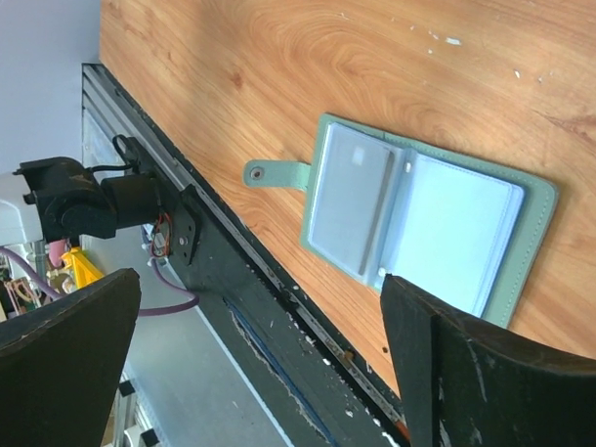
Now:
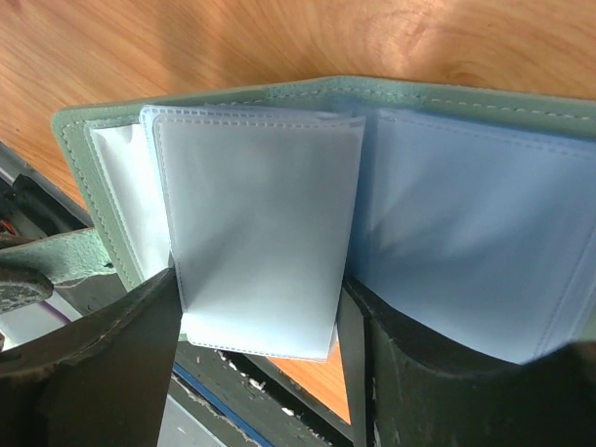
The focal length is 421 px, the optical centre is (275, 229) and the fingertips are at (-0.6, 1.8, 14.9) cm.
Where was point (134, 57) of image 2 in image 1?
[296, 115]
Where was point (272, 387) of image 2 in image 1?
[318, 344]
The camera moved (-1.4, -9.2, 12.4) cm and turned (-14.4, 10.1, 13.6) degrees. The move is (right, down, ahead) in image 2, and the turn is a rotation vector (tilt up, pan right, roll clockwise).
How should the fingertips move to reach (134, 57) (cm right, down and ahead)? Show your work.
Match in image 1: (296, 115)
Lens distortion: small
Corrected for the turn = (296, 115) rotated by (14.4, -10.1, -13.6) degrees = (175, -4)
Parallax in y = -4 − 57 = -61 px
Pixels from centre = -4 − 229 = -233 px
Depth = (focal length × move down − pixels from centre × move ahead) / parallax = (421 × (-9.2) − (-233) × 12.4) / (-61) = (-3873.2 − (-2889.2)) / (-61) = -984 / (-61) = 16.1 cm
Right of the camera = (x − centre x) × depth / focal length = (134 − 275) × 16.1 / 421 = -5.4 cm
Down from the camera = (y − centre y) × depth / focal length = (57 − 229) × 16.1 / 421 = -6.6 cm
From the fingertips = (right, down, depth) − fingertips = (-5.4, -6.6, 16.1) − (-0.6, 1.8, 14.9) = (-4.8, -8.4, 1.2) cm
Between the fingers? no
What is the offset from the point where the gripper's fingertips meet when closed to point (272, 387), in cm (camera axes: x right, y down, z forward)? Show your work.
Match in image 1: (318, 344)
Lens distortion: small
Corrected for the turn = (318, 344) rotated by (14.4, -10.1, -13.6) degrees = (256, 232)
Parallax in y = 232 − 387 = -155 px
Pixels from centre = 232 − 229 = 3 px
Depth = (focal length × move down − pixels from centre × move ahead) / parallax = (421 × (-9.2) − 3 × 12.4) / (-155) = (-3873.2 − 37.2) / (-155) = -3910.4 / (-155) = 25.2 cm
Right of the camera = (x − centre x) × depth / focal length = (272 − 275) × 25.2 / 421 = -0.2 cm
Down from the camera = (y − centre y) × depth / focal length = (387 − 229) × 25.2 / 421 = 9.5 cm
From the fingertips = (right, down, depth) − fingertips = (-0.2, 9.5, 25.2) − (-0.6, 1.8, 14.9) = (0.4, 7.7, 10.3) cm
Between the fingers? no
